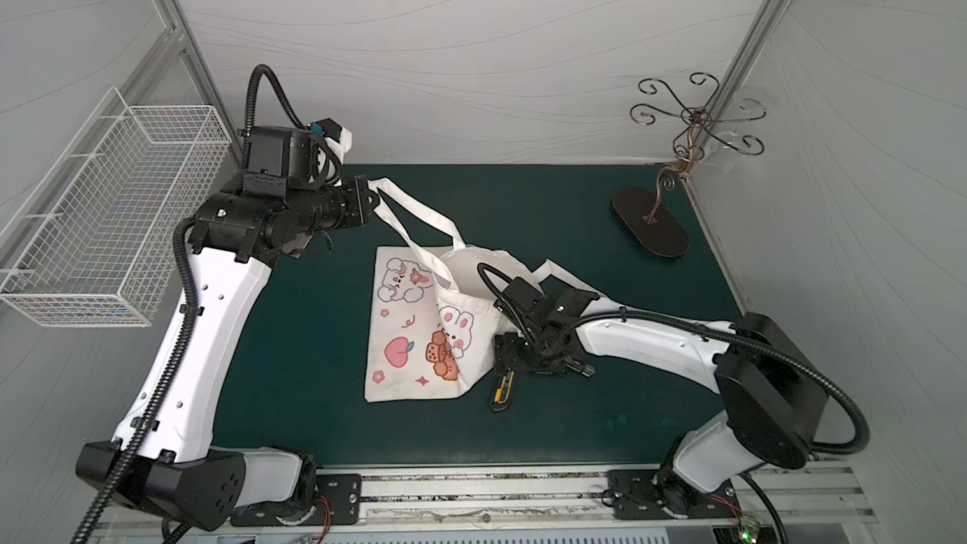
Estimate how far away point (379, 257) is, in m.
1.054
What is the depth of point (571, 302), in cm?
64.7
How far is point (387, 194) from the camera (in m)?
0.750
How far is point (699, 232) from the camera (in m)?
1.108
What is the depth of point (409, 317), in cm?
95.3
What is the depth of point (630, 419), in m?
0.842
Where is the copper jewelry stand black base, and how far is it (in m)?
(636, 210), 1.111 m
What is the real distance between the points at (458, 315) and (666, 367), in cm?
36.2
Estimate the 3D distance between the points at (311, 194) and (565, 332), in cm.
37.1
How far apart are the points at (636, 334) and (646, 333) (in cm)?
1.5
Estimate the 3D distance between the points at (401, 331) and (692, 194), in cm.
86.1
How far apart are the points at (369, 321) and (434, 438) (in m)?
0.255
